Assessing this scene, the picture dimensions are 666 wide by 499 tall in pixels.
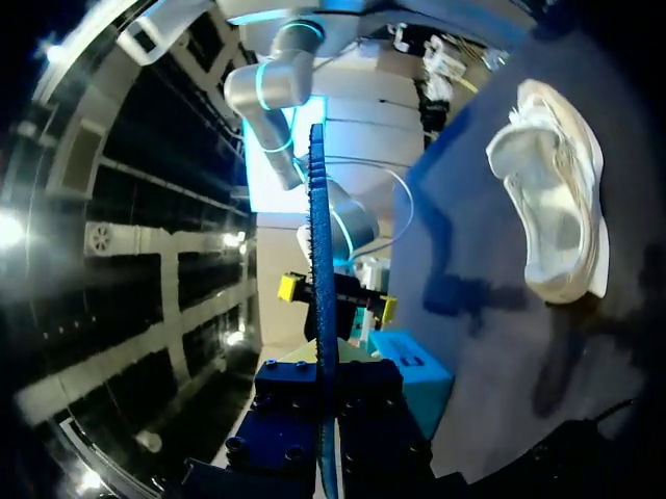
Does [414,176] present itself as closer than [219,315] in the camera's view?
Yes

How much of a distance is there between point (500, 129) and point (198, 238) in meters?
4.942

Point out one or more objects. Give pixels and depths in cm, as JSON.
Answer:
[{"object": "insole", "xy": [319, 260], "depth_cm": 7.9}]

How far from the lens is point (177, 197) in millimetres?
3337

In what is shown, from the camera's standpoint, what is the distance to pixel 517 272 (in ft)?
0.827

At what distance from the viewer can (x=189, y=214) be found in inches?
147.84

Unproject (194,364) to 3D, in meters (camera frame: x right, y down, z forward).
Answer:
(-3.085, 2.475, 3.804)

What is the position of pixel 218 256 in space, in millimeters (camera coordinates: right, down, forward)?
(-2679, 38, 4740)

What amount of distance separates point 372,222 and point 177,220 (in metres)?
4.290

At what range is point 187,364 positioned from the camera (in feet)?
11.858

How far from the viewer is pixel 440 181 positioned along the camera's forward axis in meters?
0.547

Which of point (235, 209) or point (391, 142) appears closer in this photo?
point (391, 142)

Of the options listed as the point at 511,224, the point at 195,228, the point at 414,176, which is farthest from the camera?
the point at 195,228

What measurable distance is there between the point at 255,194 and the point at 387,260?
1350 mm

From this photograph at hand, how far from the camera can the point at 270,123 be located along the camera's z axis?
412 millimetres

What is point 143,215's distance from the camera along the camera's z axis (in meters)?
2.616

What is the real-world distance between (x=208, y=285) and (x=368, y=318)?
4.111 m

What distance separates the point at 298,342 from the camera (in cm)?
273.0
